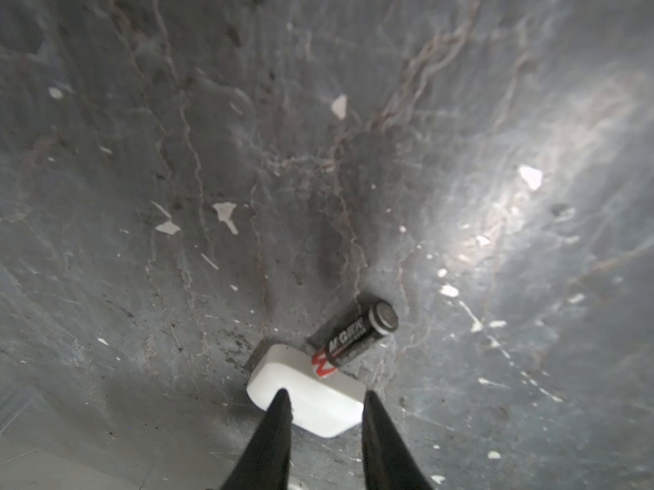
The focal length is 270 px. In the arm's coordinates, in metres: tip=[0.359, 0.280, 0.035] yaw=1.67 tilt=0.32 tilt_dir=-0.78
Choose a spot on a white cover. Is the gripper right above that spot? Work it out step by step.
White cover: pixel (291, 369)
Where the gripper would land: (334, 358)
Offset right in the picture ≈ -0.018 m
Offset up in the picture ≈ -0.011 m
Picture right, in the arm's axes = (cos(yaw), sin(yaw)) = (cos(1.67), sin(1.67)) = (-0.099, 0.995)
Picture up, in the arm's axes = (-sin(yaw), cos(yaw)) = (-0.995, -0.099)
Move = offset right × picture right + offset up × picture up = -0.018 × (-0.099, 0.995) + (-0.011) × (-0.995, -0.099) = (0.013, -0.017) m
Target = tip + move = (0.359, 0.280) + (0.013, -0.017) = (0.372, 0.263) m
Length of the move = √(0.013² + (-0.017)²) = 0.021 m
Lined up (within 0.02 m)? 0.021 ≥ 0.02, so no
